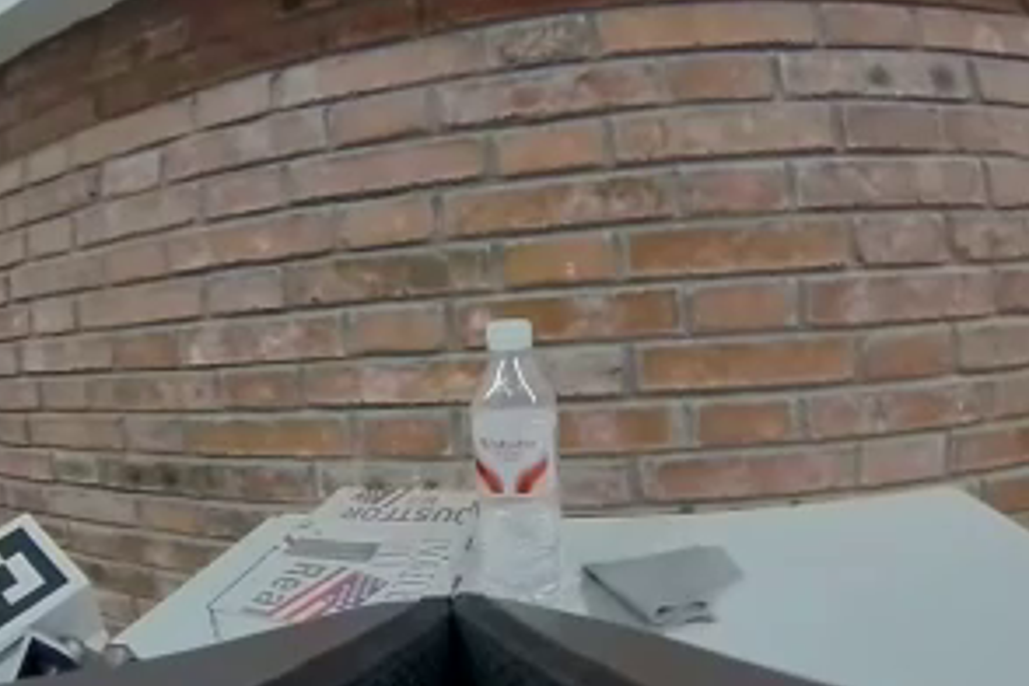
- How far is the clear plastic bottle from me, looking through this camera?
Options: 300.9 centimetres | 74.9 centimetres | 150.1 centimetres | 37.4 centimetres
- 37.4 centimetres
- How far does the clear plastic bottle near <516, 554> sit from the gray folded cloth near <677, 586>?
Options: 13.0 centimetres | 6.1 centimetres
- 13.0 centimetres
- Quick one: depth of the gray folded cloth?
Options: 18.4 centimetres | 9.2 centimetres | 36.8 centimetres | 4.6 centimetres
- 36.8 centimetres
